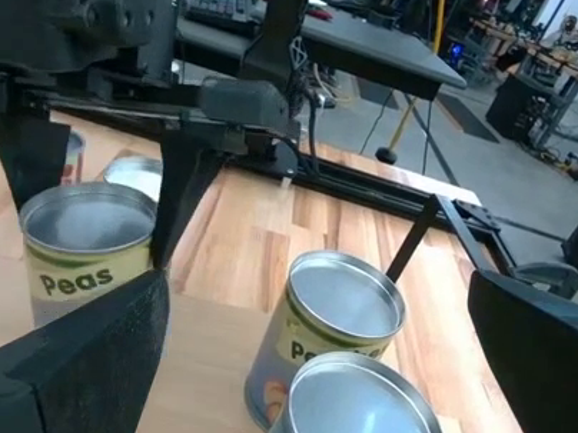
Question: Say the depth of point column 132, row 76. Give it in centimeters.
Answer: 21.9 centimeters

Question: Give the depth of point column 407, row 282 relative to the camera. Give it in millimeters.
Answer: 542 millimeters

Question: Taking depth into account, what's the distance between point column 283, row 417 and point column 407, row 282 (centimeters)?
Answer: 38.2 centimeters

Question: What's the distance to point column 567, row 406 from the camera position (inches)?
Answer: 3.1 inches

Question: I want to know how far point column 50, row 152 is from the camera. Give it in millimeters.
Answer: 263 millimeters

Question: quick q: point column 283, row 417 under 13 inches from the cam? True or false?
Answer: True

